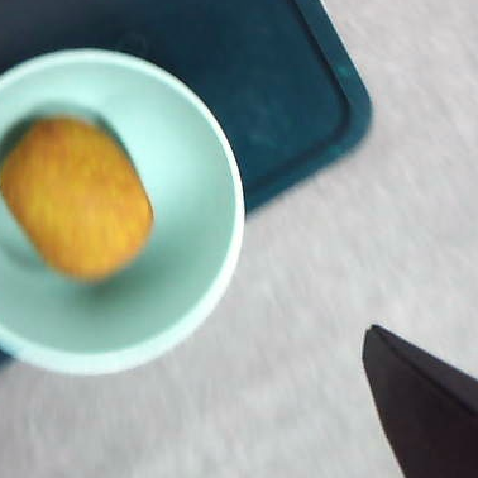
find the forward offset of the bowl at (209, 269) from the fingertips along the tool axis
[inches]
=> I'd say 4.4 in.
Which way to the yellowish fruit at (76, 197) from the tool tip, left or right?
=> The answer is left.
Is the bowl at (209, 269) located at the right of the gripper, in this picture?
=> yes
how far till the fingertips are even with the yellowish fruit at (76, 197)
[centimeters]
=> About 11.8 cm along the axis.
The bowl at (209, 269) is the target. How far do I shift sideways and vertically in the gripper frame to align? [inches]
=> The gripper should go 0.9 in to the right and 1.5 in down.
